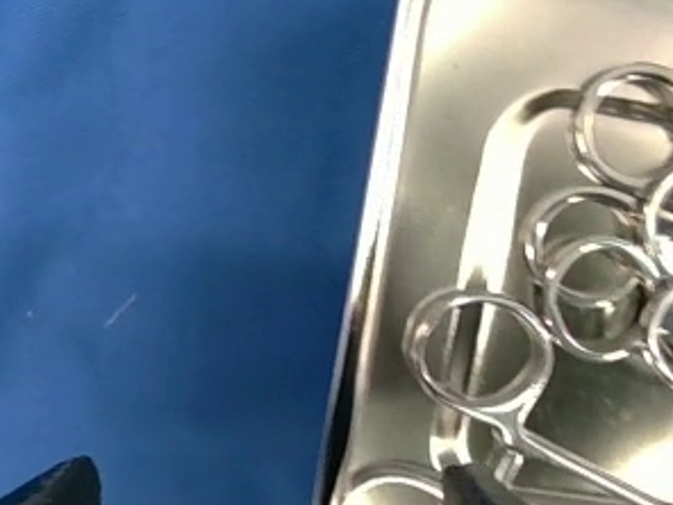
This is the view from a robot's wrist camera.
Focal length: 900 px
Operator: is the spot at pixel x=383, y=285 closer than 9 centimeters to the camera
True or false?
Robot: false
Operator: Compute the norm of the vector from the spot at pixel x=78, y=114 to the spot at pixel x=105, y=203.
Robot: Estimated: 1.8 centimeters.
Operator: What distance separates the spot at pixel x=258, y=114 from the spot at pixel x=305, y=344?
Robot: About 4.9 centimeters apart.
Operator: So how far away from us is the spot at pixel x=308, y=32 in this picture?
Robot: About 18.8 centimeters from the camera.
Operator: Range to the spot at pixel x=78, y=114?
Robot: 18.5 centimeters from the camera.
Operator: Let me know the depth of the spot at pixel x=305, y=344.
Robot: Estimated at 19.5 centimeters.
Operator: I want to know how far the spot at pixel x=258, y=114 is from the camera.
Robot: Close to 18.9 centimeters.
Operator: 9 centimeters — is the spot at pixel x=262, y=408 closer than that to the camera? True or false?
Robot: false
